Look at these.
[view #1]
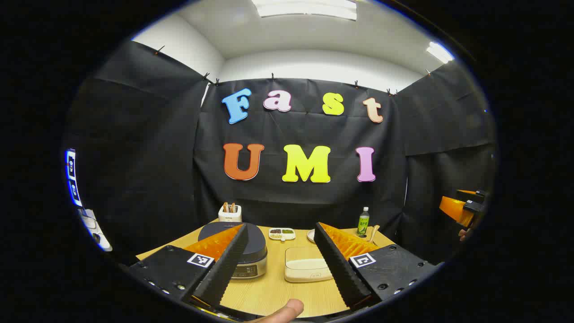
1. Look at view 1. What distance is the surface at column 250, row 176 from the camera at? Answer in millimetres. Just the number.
936
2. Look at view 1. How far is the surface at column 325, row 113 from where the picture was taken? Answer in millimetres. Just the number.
968
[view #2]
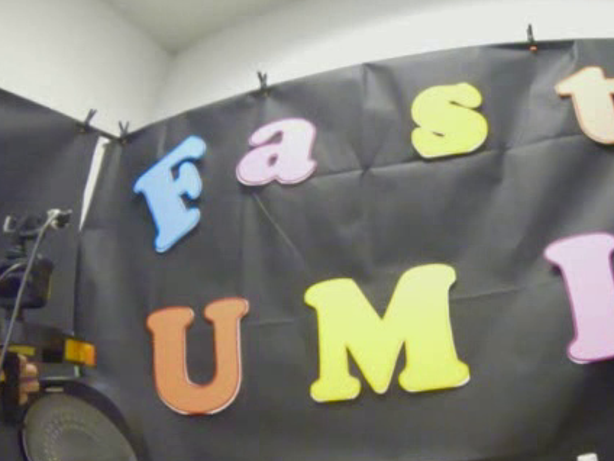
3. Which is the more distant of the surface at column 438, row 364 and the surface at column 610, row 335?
surface at column 438, row 364
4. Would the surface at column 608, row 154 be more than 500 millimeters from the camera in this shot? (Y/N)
Y
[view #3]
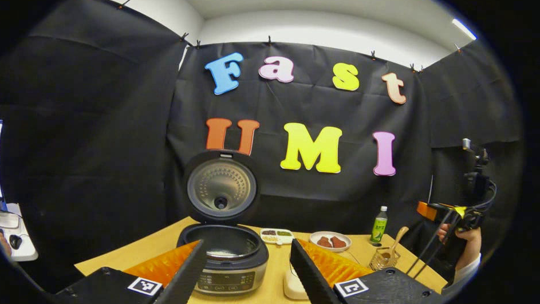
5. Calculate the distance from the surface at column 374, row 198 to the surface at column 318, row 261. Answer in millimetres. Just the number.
1000
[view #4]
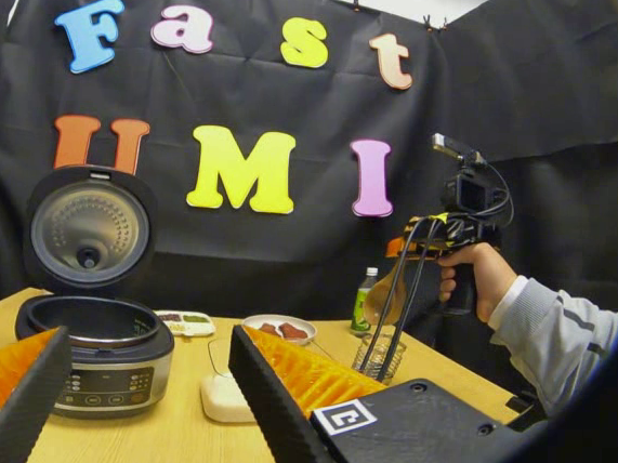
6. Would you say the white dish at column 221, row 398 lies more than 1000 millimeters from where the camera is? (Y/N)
N
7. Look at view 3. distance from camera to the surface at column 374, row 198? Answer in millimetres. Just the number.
897
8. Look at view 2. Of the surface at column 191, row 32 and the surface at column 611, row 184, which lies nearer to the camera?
surface at column 611, row 184
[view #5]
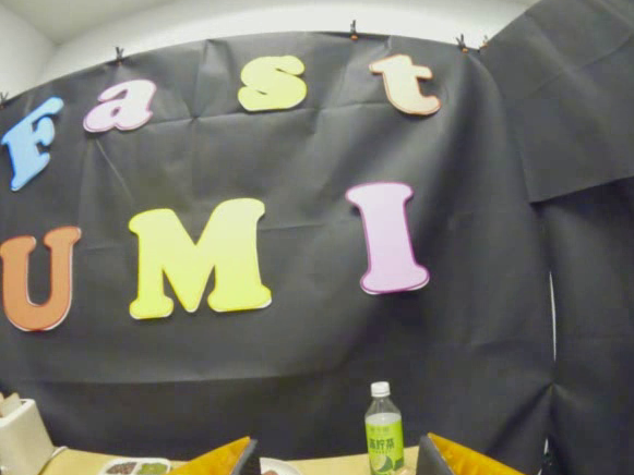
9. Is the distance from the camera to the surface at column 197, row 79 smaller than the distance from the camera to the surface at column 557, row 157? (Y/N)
N
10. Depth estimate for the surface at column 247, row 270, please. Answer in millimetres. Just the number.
835
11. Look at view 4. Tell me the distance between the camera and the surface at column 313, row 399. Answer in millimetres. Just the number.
103
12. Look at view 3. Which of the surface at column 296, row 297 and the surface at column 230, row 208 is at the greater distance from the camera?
surface at column 230, row 208
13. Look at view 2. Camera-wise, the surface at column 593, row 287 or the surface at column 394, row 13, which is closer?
surface at column 593, row 287
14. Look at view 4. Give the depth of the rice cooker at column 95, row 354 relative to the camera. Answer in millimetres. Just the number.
312
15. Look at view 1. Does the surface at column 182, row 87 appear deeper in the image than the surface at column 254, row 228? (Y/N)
Y
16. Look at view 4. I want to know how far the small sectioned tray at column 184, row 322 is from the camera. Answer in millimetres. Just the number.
802
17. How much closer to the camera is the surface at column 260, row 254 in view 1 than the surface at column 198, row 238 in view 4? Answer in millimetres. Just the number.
671
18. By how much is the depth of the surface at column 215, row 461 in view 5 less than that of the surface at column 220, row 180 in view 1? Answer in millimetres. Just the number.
820
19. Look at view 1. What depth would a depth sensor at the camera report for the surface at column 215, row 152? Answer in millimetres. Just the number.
947
